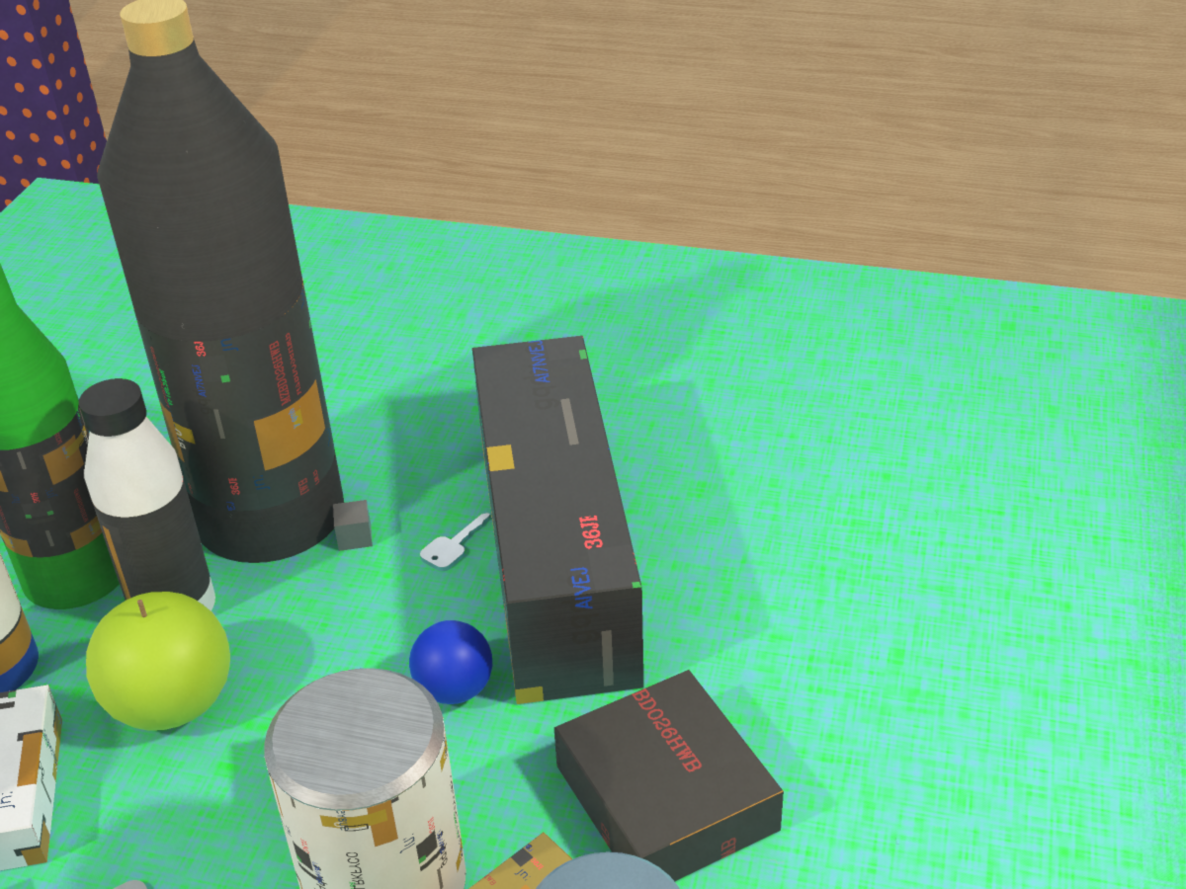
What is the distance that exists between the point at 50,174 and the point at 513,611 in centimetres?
173.9

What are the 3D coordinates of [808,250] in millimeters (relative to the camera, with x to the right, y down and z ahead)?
(326, -293, 2275)

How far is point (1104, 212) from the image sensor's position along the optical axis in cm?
232.8

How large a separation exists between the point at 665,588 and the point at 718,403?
0.551 ft

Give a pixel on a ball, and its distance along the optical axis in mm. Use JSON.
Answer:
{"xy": [451, 661], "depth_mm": 744}

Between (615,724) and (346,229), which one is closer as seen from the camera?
(615,724)

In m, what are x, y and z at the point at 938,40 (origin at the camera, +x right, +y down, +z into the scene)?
(0.645, -0.753, 2.813)

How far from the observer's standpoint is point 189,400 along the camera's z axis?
786mm

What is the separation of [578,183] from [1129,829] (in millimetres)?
1876

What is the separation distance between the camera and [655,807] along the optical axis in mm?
680

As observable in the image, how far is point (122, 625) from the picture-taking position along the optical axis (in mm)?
735

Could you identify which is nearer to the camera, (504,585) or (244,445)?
(504,585)

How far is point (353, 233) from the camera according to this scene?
112.9 cm

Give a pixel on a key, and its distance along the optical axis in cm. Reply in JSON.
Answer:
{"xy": [449, 548], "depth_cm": 85.6}

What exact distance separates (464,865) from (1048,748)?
0.289 metres

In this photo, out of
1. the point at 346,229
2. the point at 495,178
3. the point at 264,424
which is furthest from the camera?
the point at 495,178

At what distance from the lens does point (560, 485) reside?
786mm

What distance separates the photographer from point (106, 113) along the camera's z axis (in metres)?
2.706

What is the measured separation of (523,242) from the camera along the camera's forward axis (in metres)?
1.111
